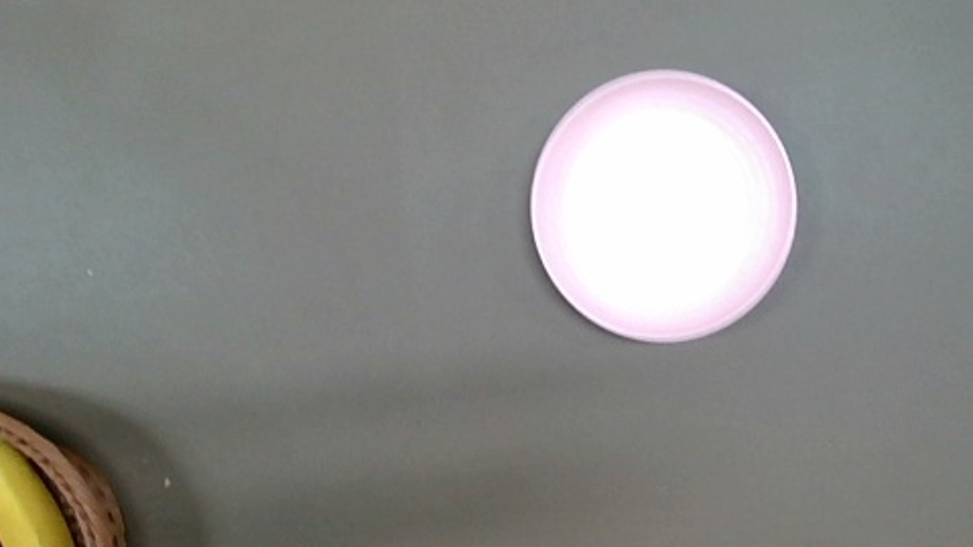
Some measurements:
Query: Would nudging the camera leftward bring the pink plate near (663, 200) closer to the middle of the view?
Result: no
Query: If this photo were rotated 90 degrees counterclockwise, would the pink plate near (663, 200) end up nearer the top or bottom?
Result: top
